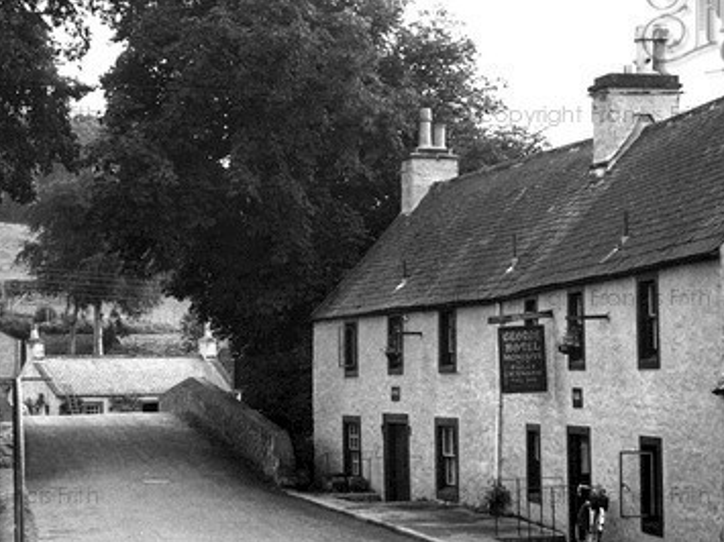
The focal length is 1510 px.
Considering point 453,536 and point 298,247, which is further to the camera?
point 298,247

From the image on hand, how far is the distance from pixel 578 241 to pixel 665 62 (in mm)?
6624

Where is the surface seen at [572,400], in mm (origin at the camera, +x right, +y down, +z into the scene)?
(4125, 2546, 29745)

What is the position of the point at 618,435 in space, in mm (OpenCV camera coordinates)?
(4650, 2974, 27426)

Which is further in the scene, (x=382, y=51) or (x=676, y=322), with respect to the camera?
(x=382, y=51)

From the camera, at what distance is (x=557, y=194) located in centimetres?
3534

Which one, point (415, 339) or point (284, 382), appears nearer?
point (415, 339)

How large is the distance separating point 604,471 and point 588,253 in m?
4.41

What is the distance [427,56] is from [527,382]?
73.3 feet

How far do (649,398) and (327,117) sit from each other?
2013cm

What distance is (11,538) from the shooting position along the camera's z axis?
18184mm

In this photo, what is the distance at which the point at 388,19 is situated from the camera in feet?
157

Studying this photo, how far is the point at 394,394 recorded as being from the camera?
39.7m

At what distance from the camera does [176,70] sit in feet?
146

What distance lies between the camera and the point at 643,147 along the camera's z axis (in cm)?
3281

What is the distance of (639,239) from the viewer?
2761 centimetres

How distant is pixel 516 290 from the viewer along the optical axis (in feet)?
105

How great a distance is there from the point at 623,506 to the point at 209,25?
21823mm

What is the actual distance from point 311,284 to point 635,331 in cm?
2035

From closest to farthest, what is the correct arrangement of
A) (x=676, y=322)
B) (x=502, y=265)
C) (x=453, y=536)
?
1. (x=676, y=322)
2. (x=453, y=536)
3. (x=502, y=265)

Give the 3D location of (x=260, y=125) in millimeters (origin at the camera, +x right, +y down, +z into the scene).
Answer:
(-2996, -4282, 44286)

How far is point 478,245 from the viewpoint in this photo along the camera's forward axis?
37.5 metres

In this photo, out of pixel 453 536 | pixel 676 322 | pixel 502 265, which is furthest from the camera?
pixel 502 265
